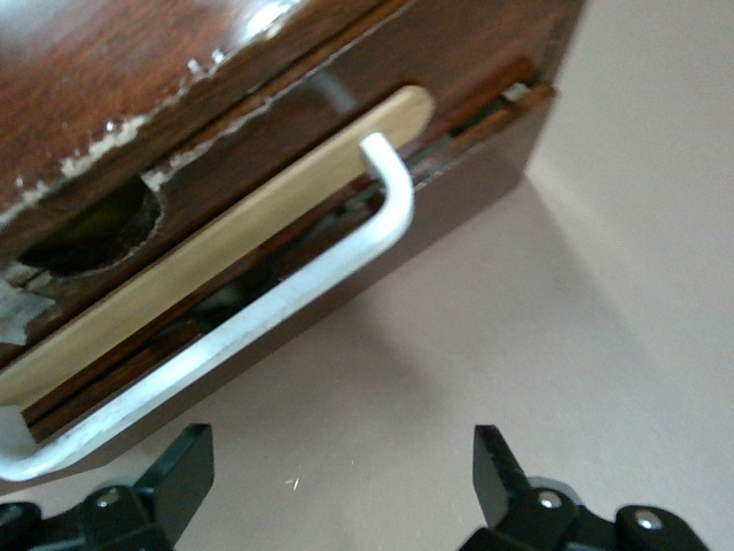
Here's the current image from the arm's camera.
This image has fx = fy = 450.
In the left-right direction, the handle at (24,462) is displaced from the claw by 3.8 in to the left.
